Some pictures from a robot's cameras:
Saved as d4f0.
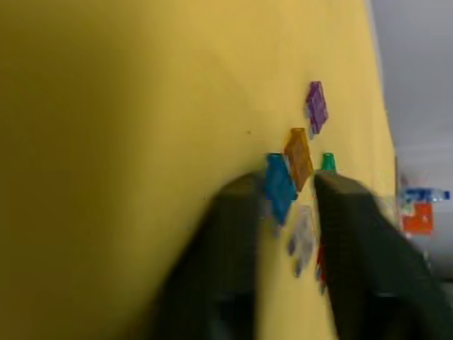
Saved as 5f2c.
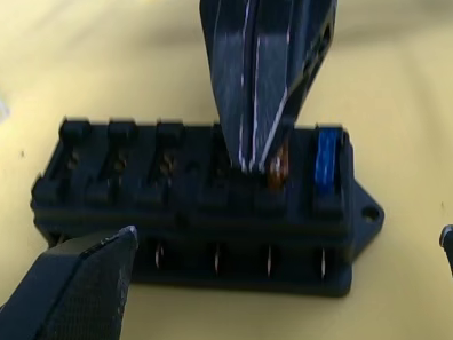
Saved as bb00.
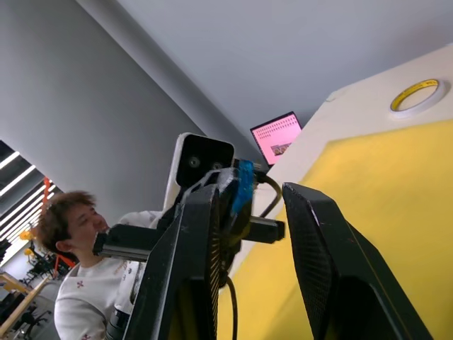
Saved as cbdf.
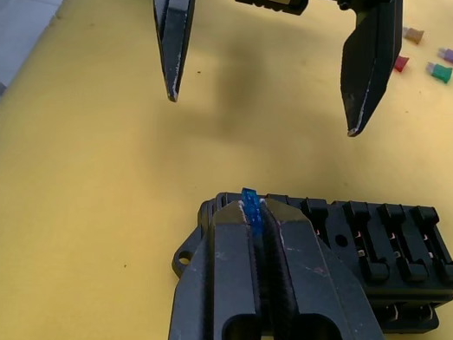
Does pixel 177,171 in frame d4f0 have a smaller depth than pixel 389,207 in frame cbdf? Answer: yes
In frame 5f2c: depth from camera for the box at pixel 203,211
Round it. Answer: 12 centimetres
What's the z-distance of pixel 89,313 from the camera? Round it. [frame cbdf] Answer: 11 centimetres
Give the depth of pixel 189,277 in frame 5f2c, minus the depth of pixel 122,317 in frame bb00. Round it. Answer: -15 centimetres
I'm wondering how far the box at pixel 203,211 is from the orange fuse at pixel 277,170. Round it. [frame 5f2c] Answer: 2 centimetres
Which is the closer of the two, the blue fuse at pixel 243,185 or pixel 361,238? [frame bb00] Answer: pixel 361,238
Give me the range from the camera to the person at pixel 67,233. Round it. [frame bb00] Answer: 86 centimetres
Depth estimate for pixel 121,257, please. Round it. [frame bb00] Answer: 15 centimetres
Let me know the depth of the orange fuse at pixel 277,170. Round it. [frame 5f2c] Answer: 12 centimetres
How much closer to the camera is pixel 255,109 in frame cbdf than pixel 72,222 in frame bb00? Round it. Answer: 67 centimetres
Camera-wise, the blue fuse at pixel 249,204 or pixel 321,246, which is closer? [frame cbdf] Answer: pixel 321,246
